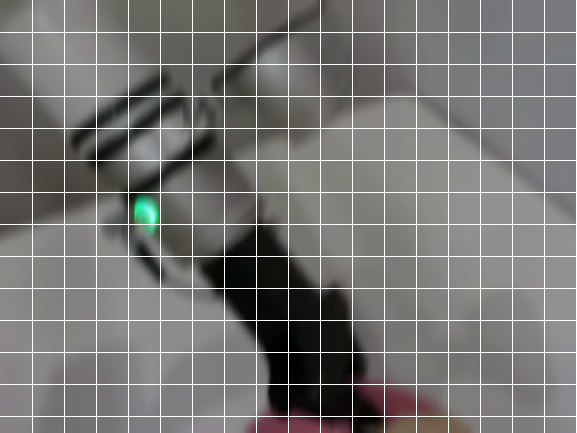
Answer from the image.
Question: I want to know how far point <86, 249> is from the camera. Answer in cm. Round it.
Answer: Around 60 cm

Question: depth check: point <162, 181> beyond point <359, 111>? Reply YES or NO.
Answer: NO

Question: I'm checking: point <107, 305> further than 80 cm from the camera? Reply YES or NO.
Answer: NO

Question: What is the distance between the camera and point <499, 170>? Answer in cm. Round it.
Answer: Around 56 cm

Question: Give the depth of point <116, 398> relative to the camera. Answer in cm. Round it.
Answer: Around 45 cm

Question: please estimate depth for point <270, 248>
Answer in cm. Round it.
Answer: Around 30 cm

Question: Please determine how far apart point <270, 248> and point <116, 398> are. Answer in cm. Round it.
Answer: Around 24 cm

